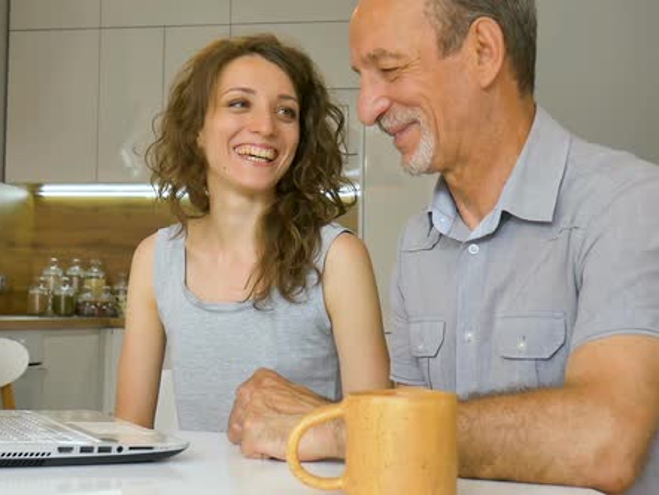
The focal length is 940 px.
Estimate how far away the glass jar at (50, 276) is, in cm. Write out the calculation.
Endpoints: (58, 260), (44, 282)
Actual span ≈ 11.8 cm
Span in the image = √((58 − 44)² + (282 − 260)²) = 26 px
Depth = focal length × actual span ÷ span in the image = 940 × 11.8 ÷ 26 = 426.6 cm
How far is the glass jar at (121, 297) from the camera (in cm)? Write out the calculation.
Endpoints: (120, 272), (120, 317)
Actual span ≈ 19.2 cm
Span in the image = 317 − 272 = 45 px
Depth = focal length × actual span ÷ span in the image = 940 × 19.2 ÷ 45 = 401.1 cm
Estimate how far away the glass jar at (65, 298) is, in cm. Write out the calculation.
Endpoints: (64, 276), (63, 316)
Actual span ≈ 17.0 cm
Span in the image = √((64 − 63)² + (316 − 276)²) = 40 px
Depth = focal length × actual span ÷ span in the image = 940 × 17.0 ÷ 40 = 399.5 cm
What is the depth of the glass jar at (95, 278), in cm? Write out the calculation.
Endpoints: (95, 259), (95, 296)
Actual span ≈ 16.4 cm
Span in the image = 296 − 259 = 37 px
Depth = focal length × actual span ÷ span in the image = 940 × 16.4 ÷ 37 = 416.6 cm
